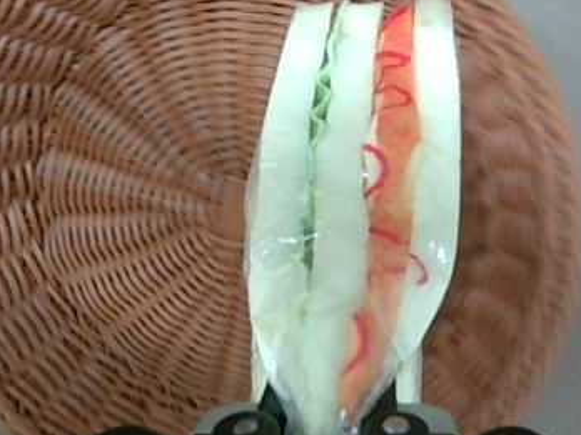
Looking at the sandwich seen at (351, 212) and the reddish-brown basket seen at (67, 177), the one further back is the reddish-brown basket.
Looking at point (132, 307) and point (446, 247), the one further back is point (132, 307).
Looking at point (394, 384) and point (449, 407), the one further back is point (449, 407).
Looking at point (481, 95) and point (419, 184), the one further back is point (481, 95).
